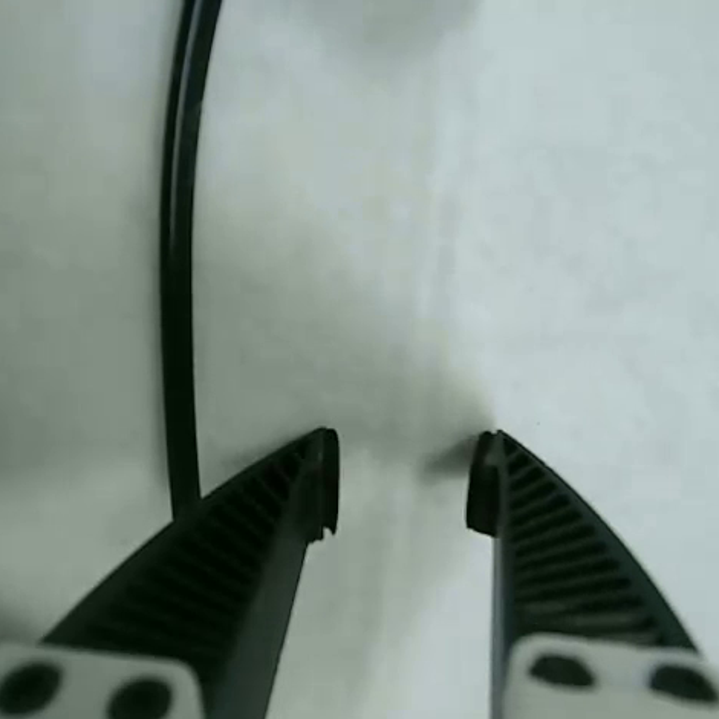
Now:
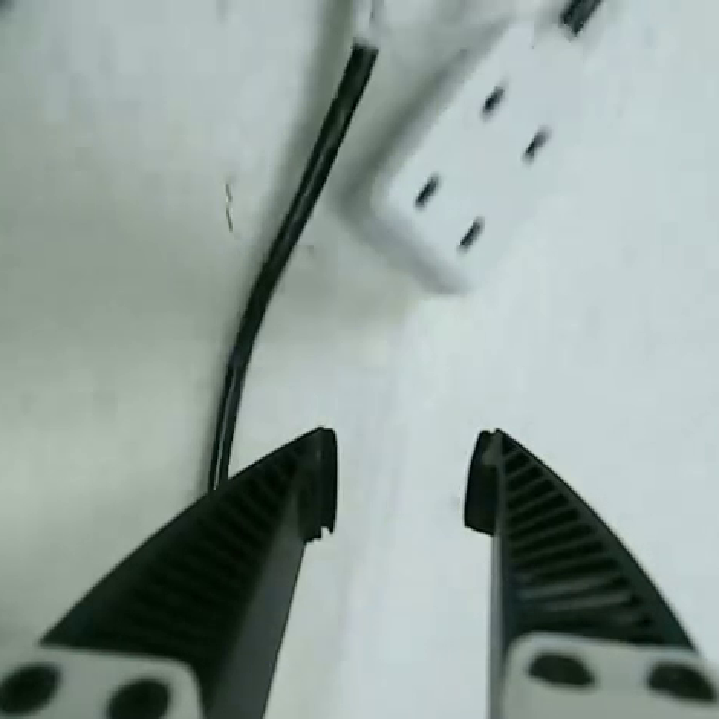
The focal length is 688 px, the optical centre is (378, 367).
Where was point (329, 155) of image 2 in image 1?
out of view
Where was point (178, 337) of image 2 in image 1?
[80, 116]
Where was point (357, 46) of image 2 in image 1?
out of view
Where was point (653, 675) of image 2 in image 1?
on the gripper
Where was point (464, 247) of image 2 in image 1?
out of view
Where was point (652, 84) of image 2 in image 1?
out of view
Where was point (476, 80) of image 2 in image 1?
out of view
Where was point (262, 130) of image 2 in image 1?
out of view
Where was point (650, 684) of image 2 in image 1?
on the gripper
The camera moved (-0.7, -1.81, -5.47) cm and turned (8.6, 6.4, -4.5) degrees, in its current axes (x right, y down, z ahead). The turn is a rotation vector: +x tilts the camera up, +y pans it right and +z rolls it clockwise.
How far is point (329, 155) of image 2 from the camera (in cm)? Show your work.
In image 1: out of view, so can't triangulate
Depth by eye: about 14.4 cm
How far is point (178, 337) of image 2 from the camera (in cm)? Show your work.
In image 1: (80, 116)
Lens distortion: small
With the camera's turn undone = (80, 116) rotated by (-8.6, -6.4, 4.5) degrees = (17, 192)
Shift in x = 17 - 178 = -161 px
Pixels from centre = 17 - 378 = -361 px
Depth = (focal length * move right - pixels from centre * move ahead) / shift = (688 * (-0.7) - (-361) * (-5.47)) / (-161) = (-481.6 - 1974.67) / (-161) = -2456.27 / (-161) = 15.3 cm
